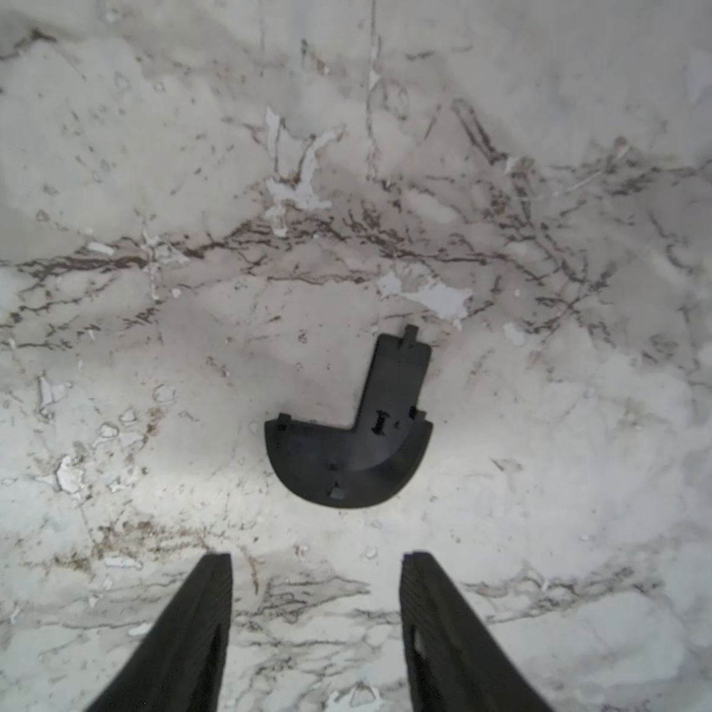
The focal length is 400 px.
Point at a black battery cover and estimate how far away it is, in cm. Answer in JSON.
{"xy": [349, 449], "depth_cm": 12.9}
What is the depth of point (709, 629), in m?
0.196
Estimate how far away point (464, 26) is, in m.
0.109
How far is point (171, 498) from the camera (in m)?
0.124
